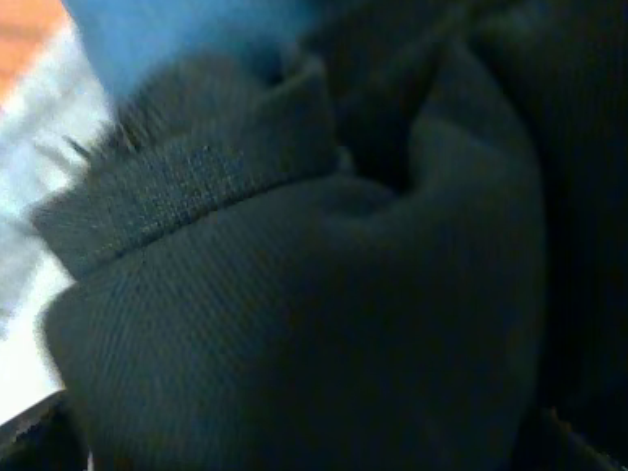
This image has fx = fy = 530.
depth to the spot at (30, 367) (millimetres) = 152
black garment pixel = (312, 278)
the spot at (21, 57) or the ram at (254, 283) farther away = Not in the image
